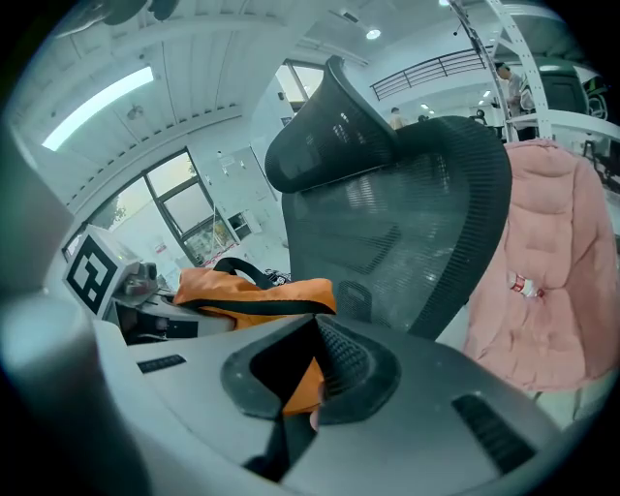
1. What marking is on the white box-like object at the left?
It has a bold black-and-white square pattern, like a printed marker tag.
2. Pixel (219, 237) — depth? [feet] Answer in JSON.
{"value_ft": 9.0}
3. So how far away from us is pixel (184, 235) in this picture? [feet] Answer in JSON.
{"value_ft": 7.6}
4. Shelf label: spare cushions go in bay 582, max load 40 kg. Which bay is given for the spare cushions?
Bay 582
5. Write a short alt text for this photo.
Fisheye view of chairs in a bright workshop
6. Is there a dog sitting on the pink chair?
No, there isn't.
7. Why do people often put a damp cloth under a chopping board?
It stops the board from sliding around while they cut.
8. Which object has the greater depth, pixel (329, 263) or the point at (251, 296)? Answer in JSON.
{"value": "pixel (329, 263)"}
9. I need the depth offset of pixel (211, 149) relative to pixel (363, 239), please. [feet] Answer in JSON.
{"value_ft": 6.1}
